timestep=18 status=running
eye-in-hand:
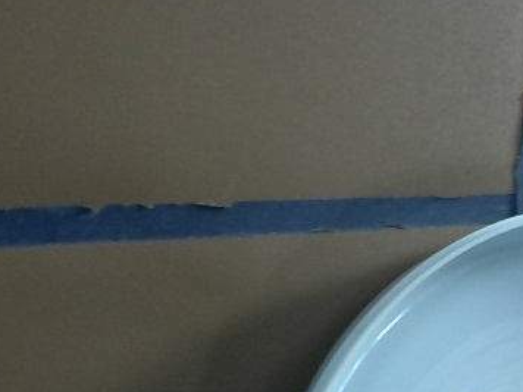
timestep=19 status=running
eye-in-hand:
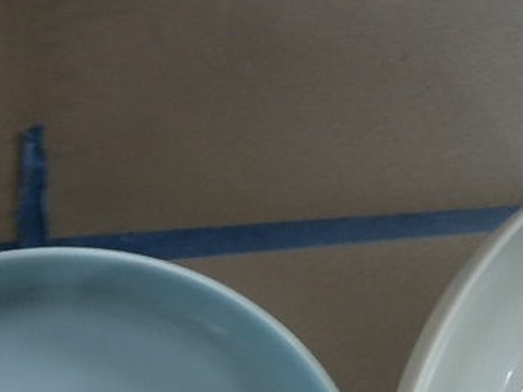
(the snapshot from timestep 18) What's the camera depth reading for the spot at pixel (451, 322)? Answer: 19.9 cm.
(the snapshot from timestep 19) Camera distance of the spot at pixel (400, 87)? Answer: 24.7 cm.
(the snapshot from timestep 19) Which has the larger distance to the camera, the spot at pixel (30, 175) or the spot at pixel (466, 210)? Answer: Farther: the spot at pixel (466, 210)
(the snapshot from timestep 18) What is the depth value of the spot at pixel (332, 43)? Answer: The spot at pixel (332, 43) sits about 19.2 cm away.
